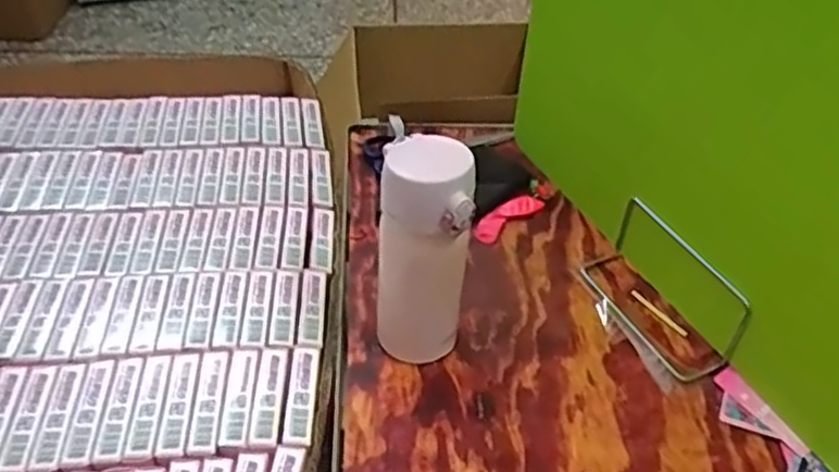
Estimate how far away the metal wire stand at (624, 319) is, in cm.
64.3
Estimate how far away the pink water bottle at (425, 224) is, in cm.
57.0
